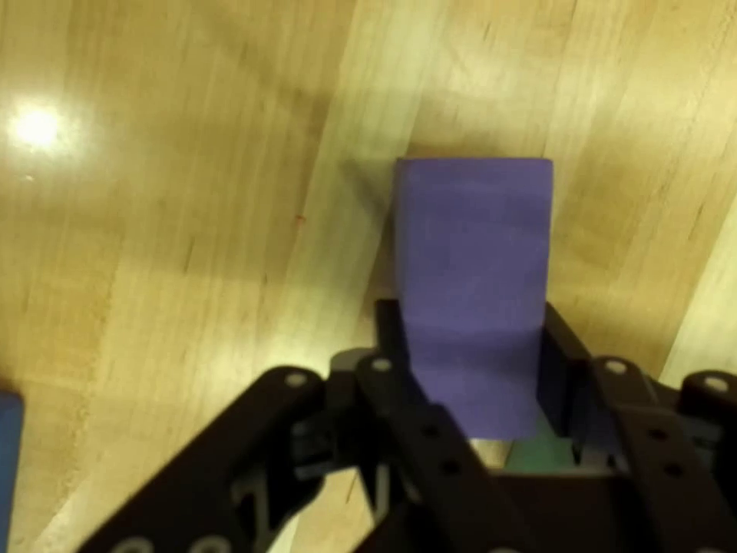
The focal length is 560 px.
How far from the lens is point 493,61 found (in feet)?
0.573

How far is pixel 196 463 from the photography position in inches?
3.63

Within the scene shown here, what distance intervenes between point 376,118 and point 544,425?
0.105 meters

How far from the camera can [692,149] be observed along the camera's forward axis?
0.604 feet

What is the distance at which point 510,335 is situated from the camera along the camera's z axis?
0.153m

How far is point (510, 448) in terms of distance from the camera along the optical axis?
202mm

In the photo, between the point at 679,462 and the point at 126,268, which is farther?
the point at 126,268

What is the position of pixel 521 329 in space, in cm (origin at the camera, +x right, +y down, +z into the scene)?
(4.1, 1.4, 15.2)

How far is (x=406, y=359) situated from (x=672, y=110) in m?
0.124

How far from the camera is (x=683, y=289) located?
0.195m

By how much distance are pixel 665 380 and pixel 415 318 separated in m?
0.110

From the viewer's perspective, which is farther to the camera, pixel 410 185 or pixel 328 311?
pixel 328 311

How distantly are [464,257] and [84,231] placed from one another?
12.1cm

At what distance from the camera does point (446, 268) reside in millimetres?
149

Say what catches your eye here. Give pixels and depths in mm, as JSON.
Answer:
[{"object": "purple block", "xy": [475, 238], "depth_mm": 147}]

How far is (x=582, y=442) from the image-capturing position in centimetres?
12.9

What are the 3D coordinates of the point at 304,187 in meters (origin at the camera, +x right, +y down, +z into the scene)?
(-0.021, -0.029, 0.180)

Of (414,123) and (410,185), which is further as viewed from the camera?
(414,123)
